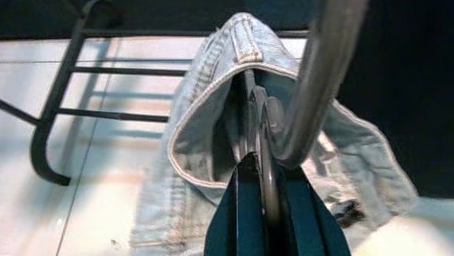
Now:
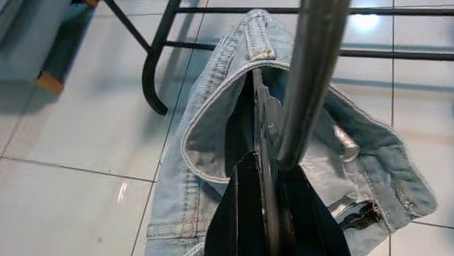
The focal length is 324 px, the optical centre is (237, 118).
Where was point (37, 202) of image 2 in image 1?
out of view
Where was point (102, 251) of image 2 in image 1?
out of view
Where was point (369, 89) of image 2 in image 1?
hidden
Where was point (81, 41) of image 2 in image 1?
out of view
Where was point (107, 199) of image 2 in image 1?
out of view
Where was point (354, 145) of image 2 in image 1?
moved
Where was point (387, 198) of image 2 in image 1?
moved
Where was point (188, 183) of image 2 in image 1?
moved
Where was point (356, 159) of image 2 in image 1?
moved
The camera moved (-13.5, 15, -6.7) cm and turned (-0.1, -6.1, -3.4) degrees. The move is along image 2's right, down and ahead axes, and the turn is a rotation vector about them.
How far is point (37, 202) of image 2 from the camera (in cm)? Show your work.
Match in image 1: out of view, so can't triangulate
Depth by eye ≈ 88.7 cm
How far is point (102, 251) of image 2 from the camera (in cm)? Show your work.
Match in image 1: out of view, so can't triangulate
Depth by eye ≈ 78.7 cm
